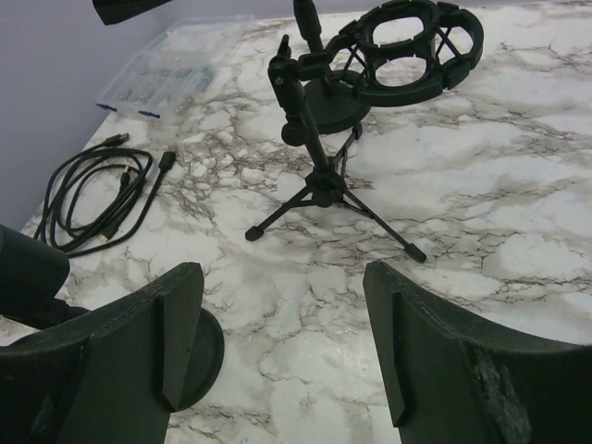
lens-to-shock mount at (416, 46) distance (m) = 0.23
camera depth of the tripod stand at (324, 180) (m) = 0.36
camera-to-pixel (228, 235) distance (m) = 0.45
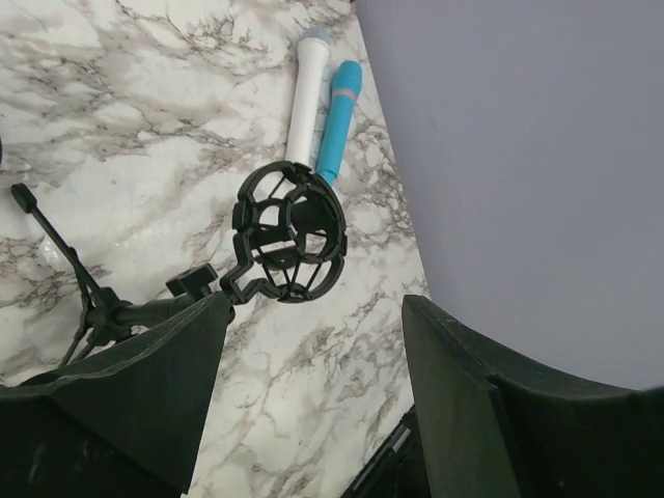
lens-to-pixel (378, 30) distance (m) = 0.76
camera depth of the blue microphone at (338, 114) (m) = 0.60
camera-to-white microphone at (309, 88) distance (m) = 0.55
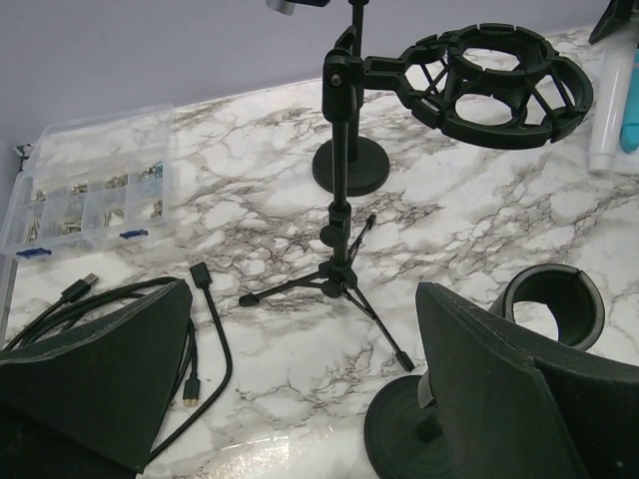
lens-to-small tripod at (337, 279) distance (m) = 0.40
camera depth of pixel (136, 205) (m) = 0.50
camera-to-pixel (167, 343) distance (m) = 0.13
